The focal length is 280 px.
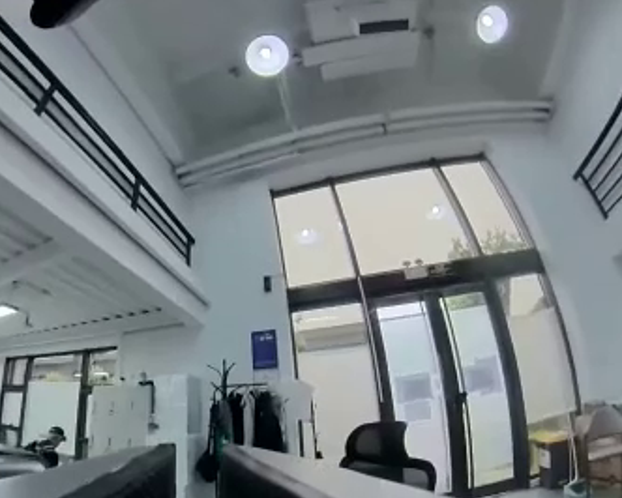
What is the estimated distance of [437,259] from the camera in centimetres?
371.7

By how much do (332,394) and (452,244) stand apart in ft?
7.927

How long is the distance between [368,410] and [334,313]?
118.8cm

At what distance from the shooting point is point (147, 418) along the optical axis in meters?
2.233

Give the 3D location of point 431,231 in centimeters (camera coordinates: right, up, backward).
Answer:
(160.2, 25.9, -394.3)

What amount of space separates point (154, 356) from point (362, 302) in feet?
8.739

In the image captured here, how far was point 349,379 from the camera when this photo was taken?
3069mm

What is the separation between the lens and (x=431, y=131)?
13.939 feet

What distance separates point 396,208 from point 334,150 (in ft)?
3.831

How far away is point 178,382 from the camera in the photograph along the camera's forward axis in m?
2.480

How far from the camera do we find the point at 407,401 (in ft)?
9.612

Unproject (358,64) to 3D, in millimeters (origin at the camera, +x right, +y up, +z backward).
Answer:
(715, 2307, -3543)

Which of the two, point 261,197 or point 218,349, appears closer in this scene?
point 218,349

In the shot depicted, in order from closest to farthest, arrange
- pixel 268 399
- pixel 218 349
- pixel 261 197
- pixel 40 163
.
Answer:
pixel 40 163 → pixel 268 399 → pixel 218 349 → pixel 261 197

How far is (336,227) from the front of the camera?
13.379 feet

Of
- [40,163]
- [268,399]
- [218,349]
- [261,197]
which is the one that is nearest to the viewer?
[40,163]

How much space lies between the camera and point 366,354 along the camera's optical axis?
321.4cm

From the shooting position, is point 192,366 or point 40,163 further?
point 192,366

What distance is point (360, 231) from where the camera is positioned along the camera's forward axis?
4012 mm

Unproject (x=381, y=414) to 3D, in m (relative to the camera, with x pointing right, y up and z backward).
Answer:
(0.855, -1.711, -2.837)

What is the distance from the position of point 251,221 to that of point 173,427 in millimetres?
2812

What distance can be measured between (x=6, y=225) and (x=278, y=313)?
9.300 ft

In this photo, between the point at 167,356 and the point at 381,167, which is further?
the point at 381,167
